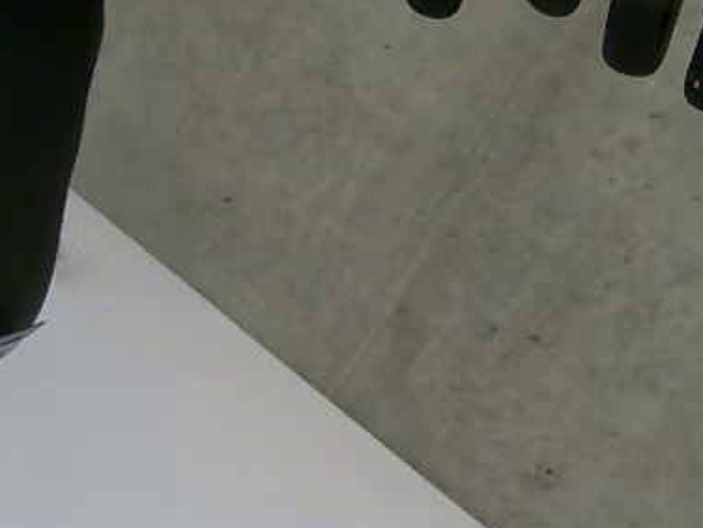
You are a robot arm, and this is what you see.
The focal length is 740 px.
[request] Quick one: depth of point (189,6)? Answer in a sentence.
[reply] The depth at point (189,6) is 81.3 cm.
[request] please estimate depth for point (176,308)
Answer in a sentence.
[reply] The estimated depth of point (176,308) from the camera is 72.8 cm.
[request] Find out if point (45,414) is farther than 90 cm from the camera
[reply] No
